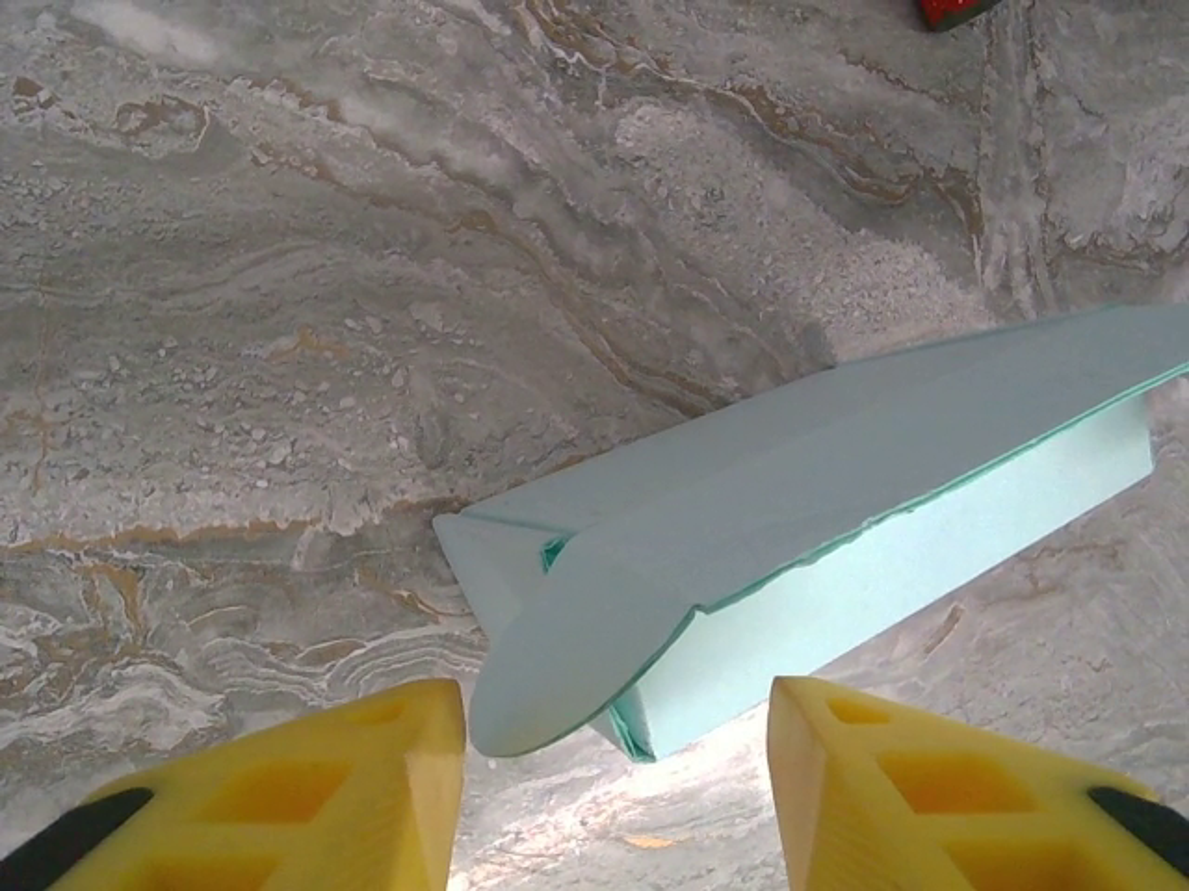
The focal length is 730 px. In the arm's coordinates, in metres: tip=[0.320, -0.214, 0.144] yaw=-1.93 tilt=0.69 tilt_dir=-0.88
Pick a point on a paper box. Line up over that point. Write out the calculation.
Paper box: at (732, 548)
Going straight down, the gripper lands at: (610, 718)
Error right in the picture ≈ 0.017 m
Error up in the picture ≈ 0.021 m
Picture right, in the arm's axes = (cos(yaw), sin(yaw)) = (cos(-1.93), sin(-1.93)) = (-0.352, -0.936)
Picture up, in the arm's axes = (-sin(yaw), cos(yaw)) = (0.936, -0.352)
Move = error right * picture right + error up * picture up = 0.017 * (-0.352, -0.936) + 0.021 * (0.936, -0.352) = (0.014, -0.023) m
Goal = tip + move = (0.320, -0.214) + (0.014, -0.023) = (0.334, -0.237) m
Length of the move = sqrt(0.014^2 + (-0.023)^2) = 0.027 m
Lined up to begin with (within 0.02 m)? 0.027 >= 0.02, so no
